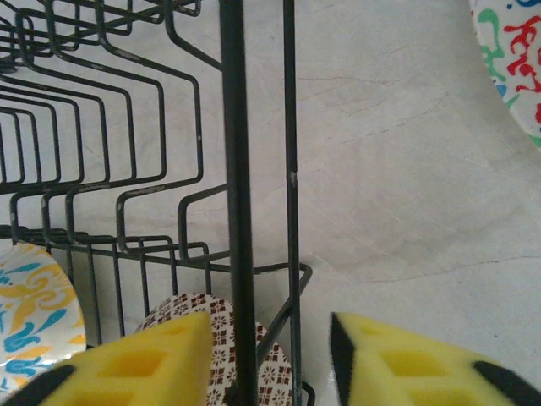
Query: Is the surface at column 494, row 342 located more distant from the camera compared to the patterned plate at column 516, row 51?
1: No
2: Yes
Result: 2: Yes
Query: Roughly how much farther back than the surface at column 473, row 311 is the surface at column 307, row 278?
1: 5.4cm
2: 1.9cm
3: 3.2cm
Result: 3: 3.2cm
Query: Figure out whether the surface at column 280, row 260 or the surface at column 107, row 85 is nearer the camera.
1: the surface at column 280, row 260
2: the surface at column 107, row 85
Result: 1: the surface at column 280, row 260
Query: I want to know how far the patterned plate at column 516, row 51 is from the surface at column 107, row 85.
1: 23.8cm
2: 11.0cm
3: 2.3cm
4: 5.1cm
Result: 1: 23.8cm
